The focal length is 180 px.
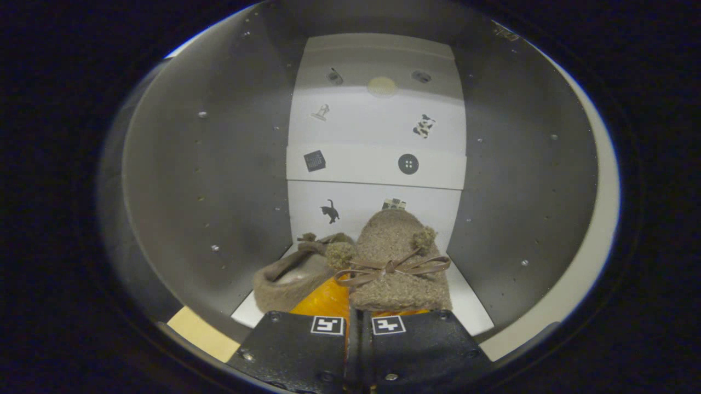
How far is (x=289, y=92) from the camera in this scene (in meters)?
0.269

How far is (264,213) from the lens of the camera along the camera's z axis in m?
0.259

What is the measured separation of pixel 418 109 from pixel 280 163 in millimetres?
281

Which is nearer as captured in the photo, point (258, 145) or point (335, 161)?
point (258, 145)

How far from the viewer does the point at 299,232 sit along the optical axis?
1.190 ft

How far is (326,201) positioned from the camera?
0.339 m

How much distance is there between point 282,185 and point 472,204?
1.190 ft

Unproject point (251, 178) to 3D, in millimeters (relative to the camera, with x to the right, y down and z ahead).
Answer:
(-147, -34, 215)

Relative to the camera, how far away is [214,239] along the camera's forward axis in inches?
5.77

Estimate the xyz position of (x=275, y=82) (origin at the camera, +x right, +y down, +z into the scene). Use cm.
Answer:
(-13.9, -23.1, 21.2)

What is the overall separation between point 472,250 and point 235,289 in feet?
1.329

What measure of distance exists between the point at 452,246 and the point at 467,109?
1.133ft

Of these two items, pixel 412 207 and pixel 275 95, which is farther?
pixel 412 207

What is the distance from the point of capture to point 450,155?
0.294 meters

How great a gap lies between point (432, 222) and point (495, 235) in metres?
0.148

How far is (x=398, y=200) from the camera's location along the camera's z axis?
0.332 m

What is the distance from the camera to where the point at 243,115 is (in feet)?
0.570

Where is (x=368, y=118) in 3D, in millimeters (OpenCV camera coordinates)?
(24, -166, 286)

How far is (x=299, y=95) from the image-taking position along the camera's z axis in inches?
10.99

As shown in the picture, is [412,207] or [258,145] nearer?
[258,145]

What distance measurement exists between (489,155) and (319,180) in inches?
12.36
